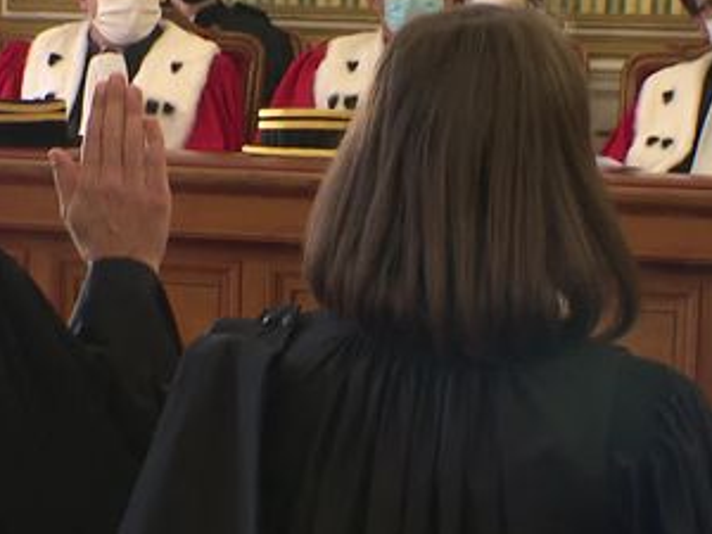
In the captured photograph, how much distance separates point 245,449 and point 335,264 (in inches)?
8.0

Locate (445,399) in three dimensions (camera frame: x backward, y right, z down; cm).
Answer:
(-223, 9, 13)

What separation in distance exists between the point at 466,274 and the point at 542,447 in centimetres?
18

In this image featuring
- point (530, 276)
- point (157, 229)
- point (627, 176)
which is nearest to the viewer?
point (530, 276)

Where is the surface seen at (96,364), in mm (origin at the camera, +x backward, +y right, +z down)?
(-2639, -302, 113)

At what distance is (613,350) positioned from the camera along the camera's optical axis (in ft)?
7.46

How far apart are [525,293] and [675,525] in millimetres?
261

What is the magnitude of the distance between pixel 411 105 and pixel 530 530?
43 cm

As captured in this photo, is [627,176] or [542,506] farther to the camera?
[627,176]

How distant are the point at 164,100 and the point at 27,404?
5366 millimetres

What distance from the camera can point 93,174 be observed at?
2.74 meters

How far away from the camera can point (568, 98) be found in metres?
2.24

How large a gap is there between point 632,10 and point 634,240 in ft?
16.8

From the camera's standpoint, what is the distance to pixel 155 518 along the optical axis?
7.58 ft

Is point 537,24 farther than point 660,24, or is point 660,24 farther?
point 660,24

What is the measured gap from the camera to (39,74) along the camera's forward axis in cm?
815

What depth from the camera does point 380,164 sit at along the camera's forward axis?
7.32ft

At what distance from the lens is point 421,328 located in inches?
86.5

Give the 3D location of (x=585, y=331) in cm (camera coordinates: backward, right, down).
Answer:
(-221, 22, 6)

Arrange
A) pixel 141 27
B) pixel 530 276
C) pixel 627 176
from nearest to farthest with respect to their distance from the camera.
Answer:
pixel 530 276
pixel 627 176
pixel 141 27

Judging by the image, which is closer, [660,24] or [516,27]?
[516,27]

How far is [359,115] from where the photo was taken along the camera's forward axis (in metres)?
2.27

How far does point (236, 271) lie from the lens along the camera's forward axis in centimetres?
420
